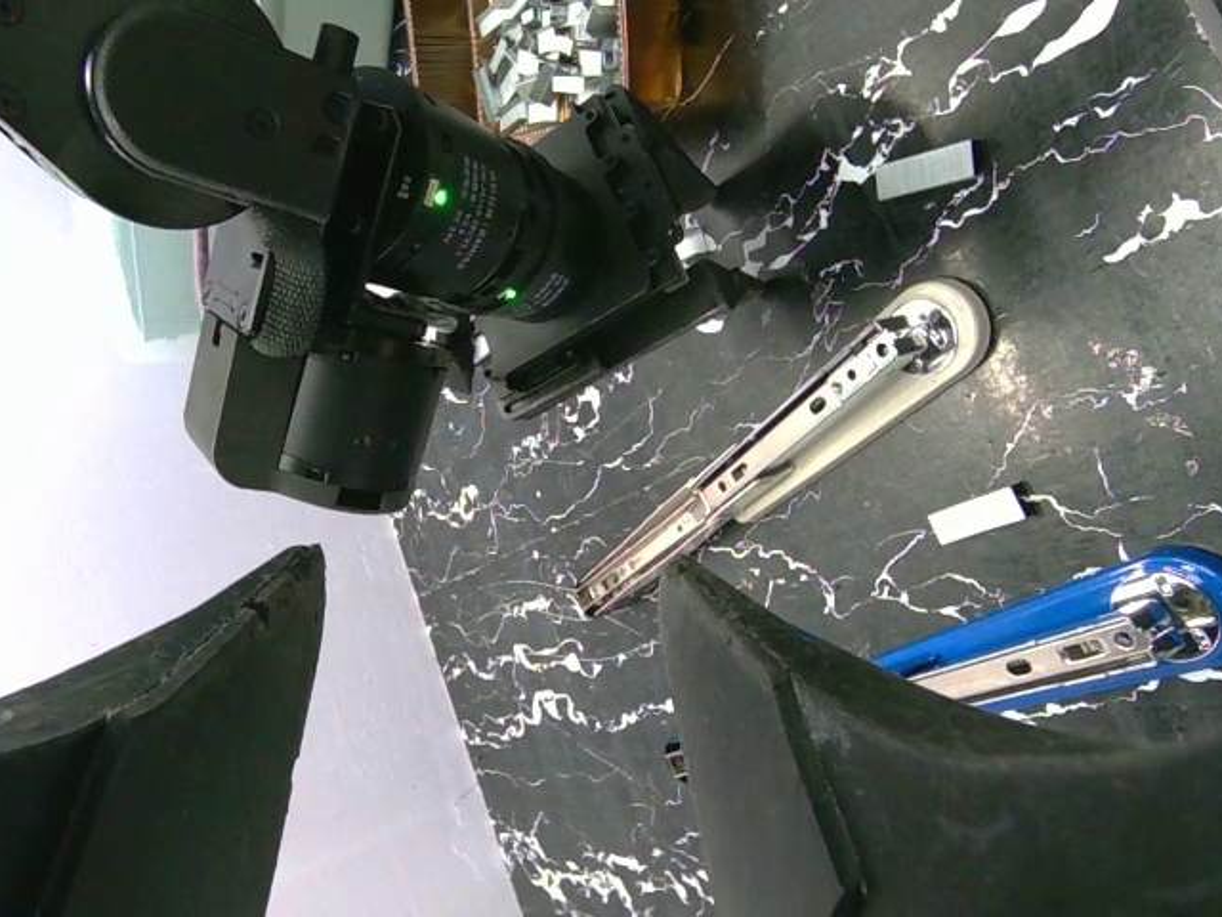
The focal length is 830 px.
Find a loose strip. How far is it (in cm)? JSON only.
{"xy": [976, 516], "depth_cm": 30.1}
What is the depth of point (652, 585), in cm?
47.4
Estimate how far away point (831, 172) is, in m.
0.326
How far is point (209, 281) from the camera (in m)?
0.235
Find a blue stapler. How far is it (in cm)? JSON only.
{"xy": [1081, 631], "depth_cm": 25.6}
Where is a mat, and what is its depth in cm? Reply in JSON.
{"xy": [623, 803], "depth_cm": 56.6}
